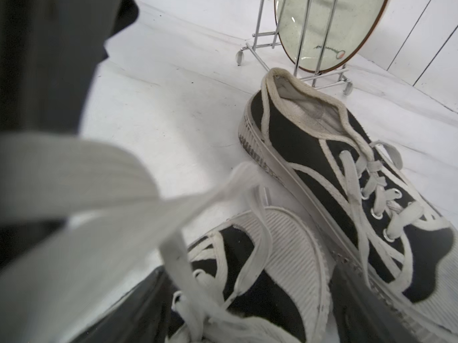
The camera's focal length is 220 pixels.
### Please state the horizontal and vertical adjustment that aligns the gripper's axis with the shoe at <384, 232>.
9.1 centimetres to the right, 2.9 centimetres down.

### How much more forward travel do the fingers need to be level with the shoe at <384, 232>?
About 5.3 centimetres.

